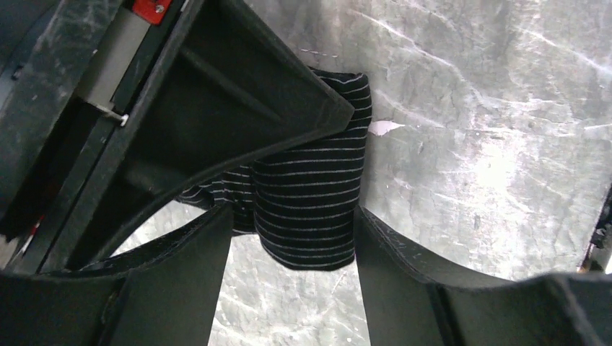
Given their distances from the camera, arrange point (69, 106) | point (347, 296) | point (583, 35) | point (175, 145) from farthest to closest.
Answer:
1. point (347, 296)
2. point (583, 35)
3. point (175, 145)
4. point (69, 106)

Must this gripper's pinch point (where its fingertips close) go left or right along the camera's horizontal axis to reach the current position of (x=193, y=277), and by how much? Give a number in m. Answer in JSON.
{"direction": "left", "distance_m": 0.029}

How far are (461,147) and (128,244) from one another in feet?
0.792

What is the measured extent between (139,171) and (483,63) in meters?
0.157

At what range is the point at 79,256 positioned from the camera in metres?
0.091

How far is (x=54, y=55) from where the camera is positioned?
74 mm

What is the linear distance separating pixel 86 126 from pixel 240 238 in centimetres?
14.0

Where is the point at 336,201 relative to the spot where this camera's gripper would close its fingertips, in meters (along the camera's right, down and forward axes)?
(0.021, -0.005, 0.000)

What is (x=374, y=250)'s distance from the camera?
0.330ft

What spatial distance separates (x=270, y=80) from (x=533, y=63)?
12.4 centimetres

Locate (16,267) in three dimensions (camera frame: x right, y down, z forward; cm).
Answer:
(-7.8, 2.5, 8.4)

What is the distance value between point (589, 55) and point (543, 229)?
0.285ft

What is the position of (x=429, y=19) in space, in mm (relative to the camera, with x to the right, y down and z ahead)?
(60, -76, 150)

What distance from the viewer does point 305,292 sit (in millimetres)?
212

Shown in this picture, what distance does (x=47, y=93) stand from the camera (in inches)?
2.95

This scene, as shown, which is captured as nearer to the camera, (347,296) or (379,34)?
(379,34)

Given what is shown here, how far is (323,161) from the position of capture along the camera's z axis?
14.6 cm

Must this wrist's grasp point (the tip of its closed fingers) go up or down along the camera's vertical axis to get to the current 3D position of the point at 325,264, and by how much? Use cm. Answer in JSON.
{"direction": "down", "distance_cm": 2.5}

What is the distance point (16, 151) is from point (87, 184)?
0.017m

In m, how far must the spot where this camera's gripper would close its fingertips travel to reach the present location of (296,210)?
0.005

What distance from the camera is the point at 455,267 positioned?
0.258 feet

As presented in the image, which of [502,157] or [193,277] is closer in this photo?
[193,277]

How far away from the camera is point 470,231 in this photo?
6.86 inches

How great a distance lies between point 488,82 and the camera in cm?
15.1

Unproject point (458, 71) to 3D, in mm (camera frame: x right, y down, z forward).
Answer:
(76, -52, 153)

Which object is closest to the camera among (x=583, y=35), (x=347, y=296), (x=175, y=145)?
(x=175, y=145)

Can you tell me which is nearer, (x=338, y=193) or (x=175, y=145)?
(x=175, y=145)
